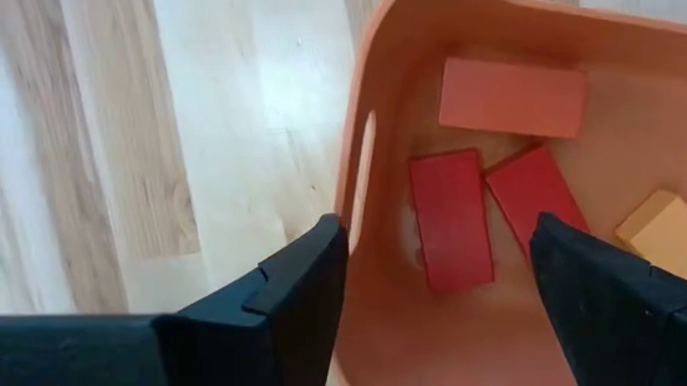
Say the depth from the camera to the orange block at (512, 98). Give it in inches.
approximately 6.9 in

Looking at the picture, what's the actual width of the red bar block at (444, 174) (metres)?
approximately 0.031 m

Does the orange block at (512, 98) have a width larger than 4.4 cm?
no

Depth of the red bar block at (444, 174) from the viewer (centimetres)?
approximately 18.4 cm

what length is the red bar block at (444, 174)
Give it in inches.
approximately 2.6 in

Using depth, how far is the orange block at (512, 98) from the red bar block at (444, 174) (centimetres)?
approximately 4.5 cm

